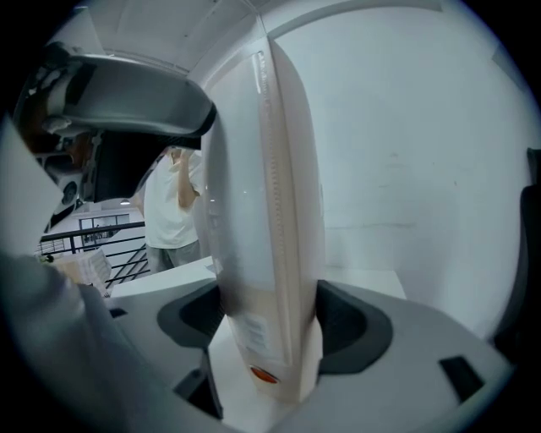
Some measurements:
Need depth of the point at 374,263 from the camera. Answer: about 323 mm
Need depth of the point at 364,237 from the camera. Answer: about 339 mm
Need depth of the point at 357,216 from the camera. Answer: about 349 mm
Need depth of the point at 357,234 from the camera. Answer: about 353 mm
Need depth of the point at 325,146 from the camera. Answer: about 384 mm
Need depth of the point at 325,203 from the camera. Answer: about 406 mm
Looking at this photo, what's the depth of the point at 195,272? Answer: about 435 mm
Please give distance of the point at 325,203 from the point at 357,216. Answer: about 113 mm
